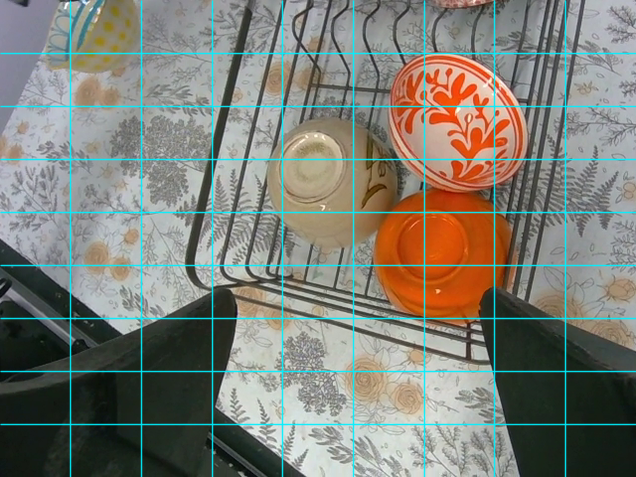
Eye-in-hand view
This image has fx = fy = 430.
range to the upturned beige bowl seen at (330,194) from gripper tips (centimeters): 19.5
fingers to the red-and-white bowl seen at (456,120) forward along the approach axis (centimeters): 23.5
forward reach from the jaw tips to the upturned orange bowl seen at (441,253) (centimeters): 11.2
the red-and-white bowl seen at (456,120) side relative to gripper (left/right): right
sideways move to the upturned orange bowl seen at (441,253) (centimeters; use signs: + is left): -6.0
